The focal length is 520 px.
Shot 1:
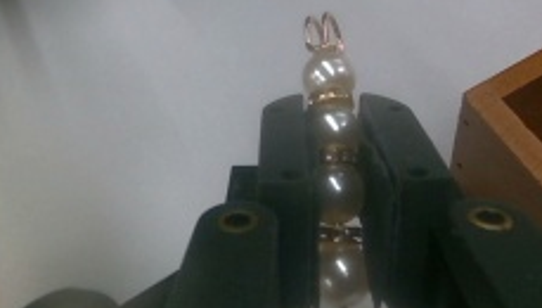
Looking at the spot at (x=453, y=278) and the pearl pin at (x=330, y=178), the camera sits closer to the spot at (x=453, y=278).
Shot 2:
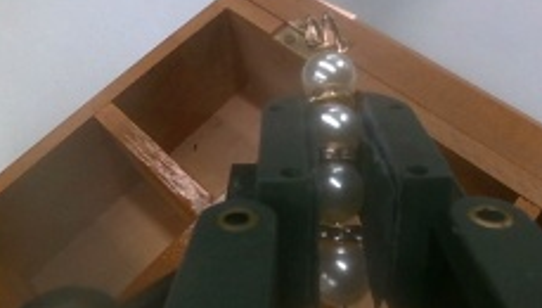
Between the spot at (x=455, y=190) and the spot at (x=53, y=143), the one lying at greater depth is the spot at (x=53, y=143).
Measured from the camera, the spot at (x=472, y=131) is 15.2 centimetres away.
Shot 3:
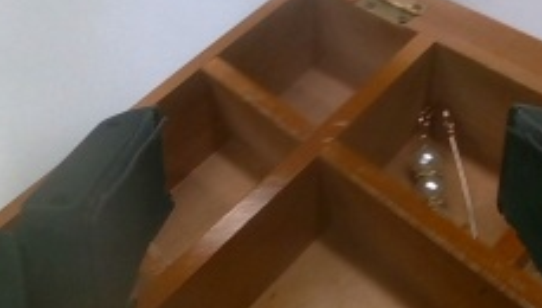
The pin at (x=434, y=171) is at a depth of 20.9 centimetres.
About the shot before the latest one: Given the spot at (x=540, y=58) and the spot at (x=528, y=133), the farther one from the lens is the spot at (x=540, y=58).
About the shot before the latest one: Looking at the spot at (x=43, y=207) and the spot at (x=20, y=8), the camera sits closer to the spot at (x=43, y=207).
